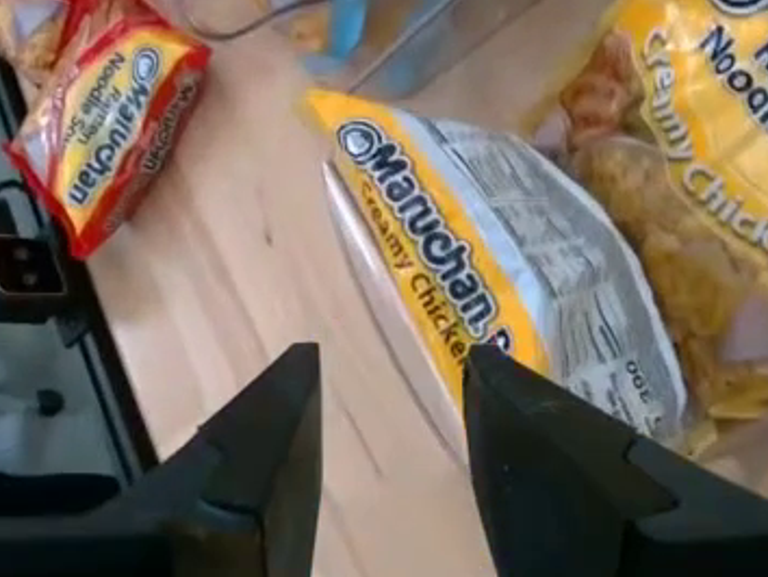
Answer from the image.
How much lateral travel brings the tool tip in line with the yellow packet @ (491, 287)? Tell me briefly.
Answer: Looks like 1.1 inches to the right.
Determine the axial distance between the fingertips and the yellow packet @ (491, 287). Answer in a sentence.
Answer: I'd say 2.8 inches.
